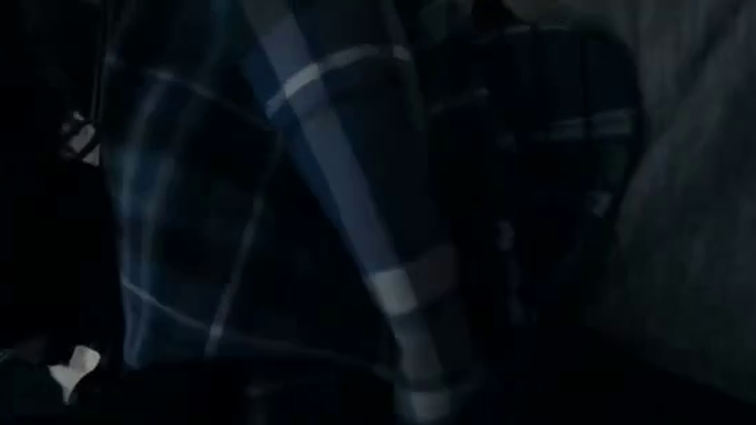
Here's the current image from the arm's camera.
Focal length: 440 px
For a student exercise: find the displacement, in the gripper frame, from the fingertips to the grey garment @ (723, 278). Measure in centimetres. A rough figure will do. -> 8cm right; 1cm up; 0cm forward
